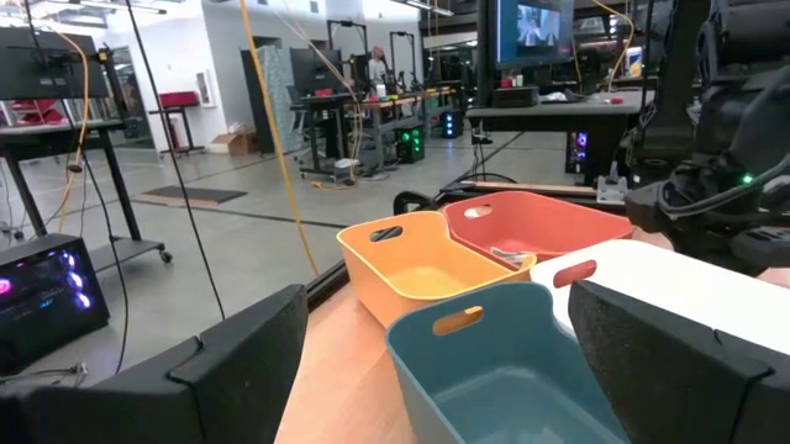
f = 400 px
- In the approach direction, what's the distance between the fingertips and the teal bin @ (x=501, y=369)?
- About 7.2 inches.
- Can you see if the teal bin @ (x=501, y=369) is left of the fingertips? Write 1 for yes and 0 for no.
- 0
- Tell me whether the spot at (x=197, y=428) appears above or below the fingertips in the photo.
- Below.
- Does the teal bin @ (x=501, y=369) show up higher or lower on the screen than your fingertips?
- Lower.
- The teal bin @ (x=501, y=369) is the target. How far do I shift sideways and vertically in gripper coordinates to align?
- Right 3.1 inches / down 7.0 inches.
